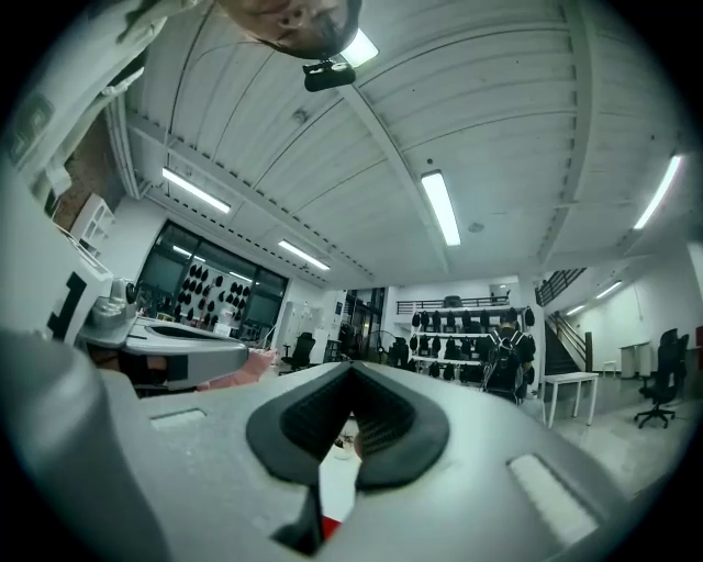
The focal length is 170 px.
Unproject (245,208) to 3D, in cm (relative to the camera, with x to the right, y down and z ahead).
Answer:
(-188.0, -132.1, 253.4)

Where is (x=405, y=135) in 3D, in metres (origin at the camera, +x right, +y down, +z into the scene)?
(0.514, -1.372, 1.216)

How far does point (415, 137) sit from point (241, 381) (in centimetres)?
279.4

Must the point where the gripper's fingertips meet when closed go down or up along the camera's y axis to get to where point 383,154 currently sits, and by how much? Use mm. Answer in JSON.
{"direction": "up", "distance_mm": 1363}

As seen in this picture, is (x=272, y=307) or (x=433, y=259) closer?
(x=433, y=259)

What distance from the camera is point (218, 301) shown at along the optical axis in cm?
336.7

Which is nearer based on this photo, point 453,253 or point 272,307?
point 453,253

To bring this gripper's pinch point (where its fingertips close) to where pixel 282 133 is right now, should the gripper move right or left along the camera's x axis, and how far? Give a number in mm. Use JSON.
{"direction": "left", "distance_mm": 702}

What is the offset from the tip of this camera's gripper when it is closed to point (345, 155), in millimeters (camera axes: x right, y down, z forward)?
(-52, -1412, 1422)

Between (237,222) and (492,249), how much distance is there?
16.403 feet

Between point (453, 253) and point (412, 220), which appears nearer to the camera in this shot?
point (412, 220)

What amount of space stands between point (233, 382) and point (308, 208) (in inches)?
95.85

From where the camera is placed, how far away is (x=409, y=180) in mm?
1458

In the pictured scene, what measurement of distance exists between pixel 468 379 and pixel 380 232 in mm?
2759

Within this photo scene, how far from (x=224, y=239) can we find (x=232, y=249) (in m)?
0.328

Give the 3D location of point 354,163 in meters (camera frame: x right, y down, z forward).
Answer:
(0.036, -1.312, 1.603)

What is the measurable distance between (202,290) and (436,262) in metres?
5.309

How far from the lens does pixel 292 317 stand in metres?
4.183

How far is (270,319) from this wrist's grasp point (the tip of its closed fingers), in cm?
493.5

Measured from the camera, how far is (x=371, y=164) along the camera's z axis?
5.203 feet

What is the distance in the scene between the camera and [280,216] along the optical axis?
247.0 cm

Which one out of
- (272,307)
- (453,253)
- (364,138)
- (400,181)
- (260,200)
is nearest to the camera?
(364,138)

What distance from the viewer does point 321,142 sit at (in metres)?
1.405

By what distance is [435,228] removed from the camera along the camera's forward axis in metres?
2.113

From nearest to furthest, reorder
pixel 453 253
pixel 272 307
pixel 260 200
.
pixel 260 200
pixel 453 253
pixel 272 307

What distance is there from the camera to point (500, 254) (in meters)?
2.487

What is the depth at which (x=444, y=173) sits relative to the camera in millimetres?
1492
